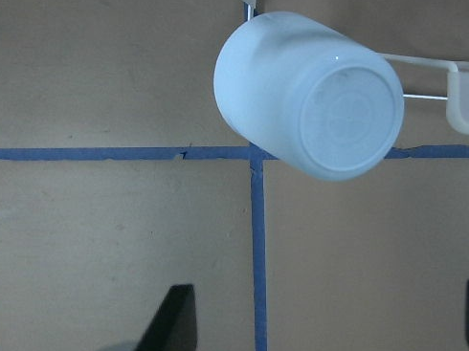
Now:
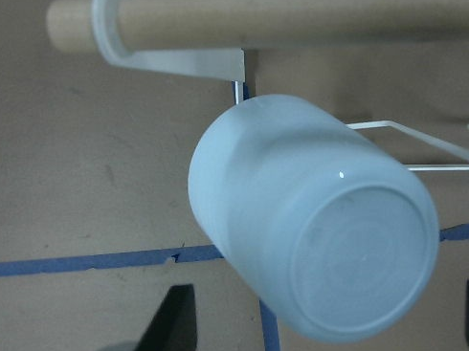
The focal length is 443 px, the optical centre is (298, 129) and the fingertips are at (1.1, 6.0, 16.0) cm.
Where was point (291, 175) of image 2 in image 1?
[303, 56]
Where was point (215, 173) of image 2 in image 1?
[241, 63]
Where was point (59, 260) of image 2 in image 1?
[81, 150]
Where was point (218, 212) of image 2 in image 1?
[244, 88]
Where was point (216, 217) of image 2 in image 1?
[242, 92]
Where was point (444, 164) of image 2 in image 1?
[415, 92]
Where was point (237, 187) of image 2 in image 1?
[261, 68]
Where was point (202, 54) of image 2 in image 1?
out of view
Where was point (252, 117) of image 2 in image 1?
[271, 22]
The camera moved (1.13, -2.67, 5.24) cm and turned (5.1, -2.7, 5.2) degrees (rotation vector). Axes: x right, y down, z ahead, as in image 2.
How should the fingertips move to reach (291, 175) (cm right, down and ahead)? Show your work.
Same point in image 1: (303, 56)
Lens distortion: small
Without the rotation = (303, 56) rotated by (-5.1, 2.7, -5.2) degrees = (319, 95)
Parallax in y = 95 - 175 = -80 px
Pixels from centre = 95 - 129 = -34 px
Depth = (focal length * move down - pixels from centre * move ahead) / parallax = (443 * (-2.67) - (-34) * 5.24) / (-80) = (-1182.81 - (-178.16)) / (-80) = -1004.65 / (-80) = 12.6 cm
Right of the camera = (x - centre x) * depth / focal length = (291 - 298) * 12.6 / 443 = -0.2 cm
Down from the camera = (y - centre y) * depth / focal length = (175 - 129) * 12.6 / 443 = 1.3 cm
From the fingertips = (right, down, depth) - fingertips = (-0.2, 1.3, 12.6) - (1.1, 6.0, 16.0) = (-1.3, -4.7, -3.4) cm
Would the fingertips close on that exact spot? no
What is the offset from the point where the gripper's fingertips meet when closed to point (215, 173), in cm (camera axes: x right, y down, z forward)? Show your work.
Same point in image 1: (241, 63)
Lens distortion: small
Without the rotation = (241, 63) rotated by (-5.1, 2.7, -5.2) degrees = (259, 107)
Parallax in y = 107 - 173 = -66 px
Pixels from centre = 107 - 129 = -22 px
Depth = (focal length * move down - pixels from centre * move ahead) / parallax = (443 * (-2.67) - (-22) * 5.24) / (-66) = (-1182.81 - (-115.28)) / (-66) = -1067.53 / (-66) = 16.2 cm
Right of the camera = (x - centre x) * depth / focal length = (215 - 298) * 16.2 / 443 = -3.0 cm
Down from the camera = (y - centre y) * depth / focal length = (173 - 129) * 16.2 / 443 = 1.6 cm
From the fingertips = (right, down, depth) - fingertips = (-3.0, 1.6, 16.2) - (1.1, 6.0, 16.0) = (-4.1, -4.4, 0.2) cm
Would the fingertips close on that exact spot? no
